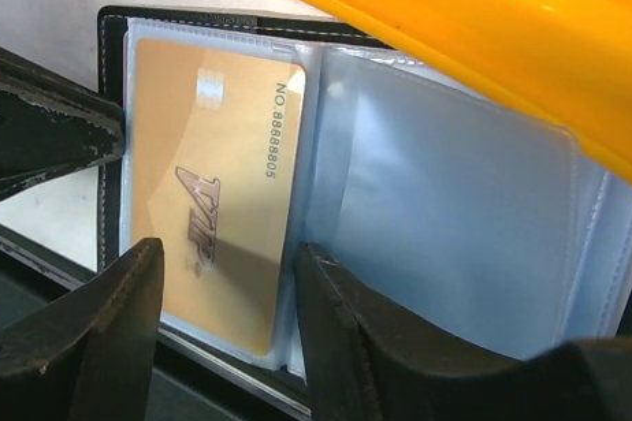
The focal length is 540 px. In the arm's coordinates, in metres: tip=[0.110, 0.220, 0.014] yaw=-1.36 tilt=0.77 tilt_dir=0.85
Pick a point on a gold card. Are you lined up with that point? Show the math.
Gold card: pixel (216, 112)
Spot straight below the gripper: (241, 242)
Error right in the image ≈ -0.007 m
Error up in the image ≈ 0.037 m
Image right, in the arm's axes = (cos(yaw), sin(yaw)) = (cos(-1.36), sin(-1.36)) = (0.209, -0.978)
Image up, in the arm's axes = (-sin(yaw), cos(yaw)) = (0.978, 0.209)
Move = error right * image right + error up * image up = -0.007 * (0.209, -0.978) + 0.037 * (0.978, 0.209) = (0.035, 0.015) m
Target = tip + move = (0.110, 0.220) + (0.035, 0.015) = (0.145, 0.235) m
Distance to move = sqrt(0.035^2 + 0.015^2) = 0.038 m
Lined up (within 0.02 m)? 0.038 >= 0.02, so no
